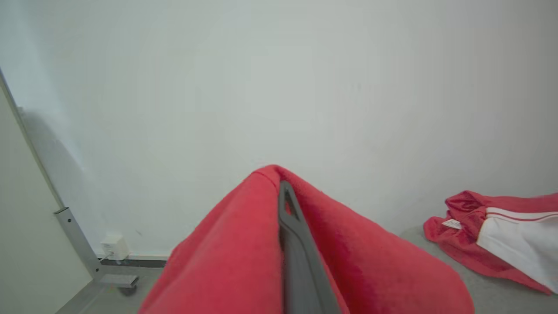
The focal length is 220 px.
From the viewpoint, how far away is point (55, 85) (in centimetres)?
69.0

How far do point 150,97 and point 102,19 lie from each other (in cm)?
24.5

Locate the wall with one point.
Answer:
[465,116]

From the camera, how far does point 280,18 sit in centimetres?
50.0

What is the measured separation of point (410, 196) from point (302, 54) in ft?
1.59

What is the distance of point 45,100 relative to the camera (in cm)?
72.3

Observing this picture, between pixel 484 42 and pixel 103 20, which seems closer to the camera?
pixel 484 42

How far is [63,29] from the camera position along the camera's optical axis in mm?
604

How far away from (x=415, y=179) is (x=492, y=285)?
371 mm

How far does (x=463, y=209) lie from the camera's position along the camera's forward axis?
33.9 centimetres

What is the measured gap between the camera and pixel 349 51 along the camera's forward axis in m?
0.50

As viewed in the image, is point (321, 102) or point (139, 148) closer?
point (321, 102)

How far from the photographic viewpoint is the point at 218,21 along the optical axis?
0.53 meters

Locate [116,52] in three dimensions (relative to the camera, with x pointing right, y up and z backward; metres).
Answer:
(-0.479, 0.360, -0.607)

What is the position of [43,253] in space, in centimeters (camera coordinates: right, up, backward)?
(-75.6, -25.4, -64.0)

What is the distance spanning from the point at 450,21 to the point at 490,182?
41.4 cm

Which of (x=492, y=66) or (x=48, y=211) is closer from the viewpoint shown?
(x=492, y=66)

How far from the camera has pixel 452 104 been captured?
1.626ft
